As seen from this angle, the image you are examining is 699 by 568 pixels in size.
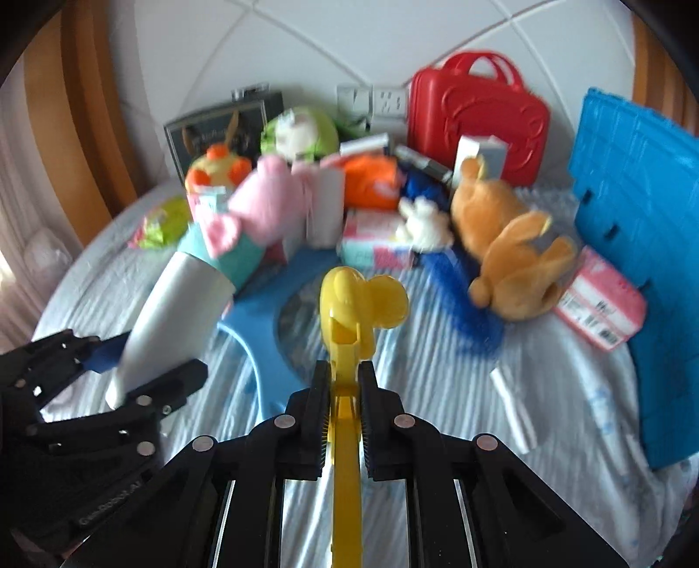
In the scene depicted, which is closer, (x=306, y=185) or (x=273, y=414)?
(x=273, y=414)

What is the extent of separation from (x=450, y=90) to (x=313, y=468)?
1.719 feet

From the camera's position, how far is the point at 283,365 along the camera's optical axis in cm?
23.7

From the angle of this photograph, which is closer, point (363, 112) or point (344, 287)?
point (344, 287)

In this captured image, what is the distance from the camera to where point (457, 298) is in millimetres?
261

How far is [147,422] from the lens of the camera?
76 millimetres

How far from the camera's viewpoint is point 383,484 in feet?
0.568

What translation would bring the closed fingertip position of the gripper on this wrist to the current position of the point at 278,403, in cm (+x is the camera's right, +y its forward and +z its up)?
(-5.7, 8.4, -5.3)

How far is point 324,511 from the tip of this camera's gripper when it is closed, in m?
0.132

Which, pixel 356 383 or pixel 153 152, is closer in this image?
pixel 356 383

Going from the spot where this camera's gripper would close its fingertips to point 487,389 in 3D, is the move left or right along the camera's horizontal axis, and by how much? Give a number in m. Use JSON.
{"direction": "right", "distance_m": 0.134}

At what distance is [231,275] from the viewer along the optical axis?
263mm

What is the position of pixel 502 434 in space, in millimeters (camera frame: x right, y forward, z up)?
(140, 187, -121)

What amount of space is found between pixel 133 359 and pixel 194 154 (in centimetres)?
59.7

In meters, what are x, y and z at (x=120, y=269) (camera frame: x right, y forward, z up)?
(-0.404, 0.363, 0.052)

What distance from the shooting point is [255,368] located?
234 millimetres

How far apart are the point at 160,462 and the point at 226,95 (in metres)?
0.736

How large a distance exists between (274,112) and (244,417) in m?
0.571

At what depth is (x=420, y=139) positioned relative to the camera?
0.431 meters

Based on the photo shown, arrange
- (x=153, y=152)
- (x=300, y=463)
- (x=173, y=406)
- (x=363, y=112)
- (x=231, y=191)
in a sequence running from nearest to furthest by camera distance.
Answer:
(x=300, y=463) → (x=173, y=406) → (x=231, y=191) → (x=363, y=112) → (x=153, y=152)

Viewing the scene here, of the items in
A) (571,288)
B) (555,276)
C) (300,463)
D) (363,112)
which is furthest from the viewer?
(363,112)

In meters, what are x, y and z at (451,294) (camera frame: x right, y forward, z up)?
(0.113, 0.268, 0.004)

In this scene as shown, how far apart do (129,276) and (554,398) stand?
609 millimetres

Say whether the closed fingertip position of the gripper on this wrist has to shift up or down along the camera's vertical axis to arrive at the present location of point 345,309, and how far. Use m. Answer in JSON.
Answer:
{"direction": "up", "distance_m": 0.032}

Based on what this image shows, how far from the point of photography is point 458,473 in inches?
2.40

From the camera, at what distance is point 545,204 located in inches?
17.42

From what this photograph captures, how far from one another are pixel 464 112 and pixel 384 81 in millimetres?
224
